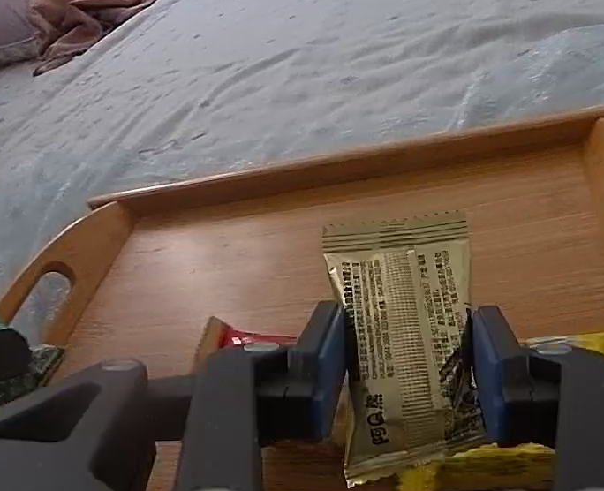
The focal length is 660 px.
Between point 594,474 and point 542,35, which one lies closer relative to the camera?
point 594,474

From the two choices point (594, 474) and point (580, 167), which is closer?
point (594, 474)

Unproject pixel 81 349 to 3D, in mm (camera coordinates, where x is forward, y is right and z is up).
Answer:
(360, -127, -61)

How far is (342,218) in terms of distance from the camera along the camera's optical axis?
1.235 feet

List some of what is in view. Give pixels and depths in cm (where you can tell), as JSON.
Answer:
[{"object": "tray", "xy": [255, 251], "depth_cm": 38.1}, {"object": "red packet", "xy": [232, 336]}, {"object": "gold snack packet", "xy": [404, 328], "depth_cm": 13.6}]

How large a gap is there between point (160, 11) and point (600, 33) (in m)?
0.885

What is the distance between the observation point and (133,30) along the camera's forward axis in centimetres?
105.8

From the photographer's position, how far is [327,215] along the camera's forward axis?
386 mm

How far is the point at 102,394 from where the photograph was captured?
0.282 feet

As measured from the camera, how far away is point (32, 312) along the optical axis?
0.384 m

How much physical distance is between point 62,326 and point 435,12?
1.619 feet

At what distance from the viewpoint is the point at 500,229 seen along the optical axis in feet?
1.062

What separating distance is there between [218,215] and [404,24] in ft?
1.091

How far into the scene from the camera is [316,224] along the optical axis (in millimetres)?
381

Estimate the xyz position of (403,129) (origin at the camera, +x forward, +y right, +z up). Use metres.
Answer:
(0.454, 0.071, 0.081)

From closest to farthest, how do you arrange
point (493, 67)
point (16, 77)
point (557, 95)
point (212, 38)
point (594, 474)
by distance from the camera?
point (594, 474)
point (557, 95)
point (493, 67)
point (212, 38)
point (16, 77)

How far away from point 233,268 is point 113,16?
92.2cm

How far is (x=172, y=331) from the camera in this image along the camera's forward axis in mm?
347
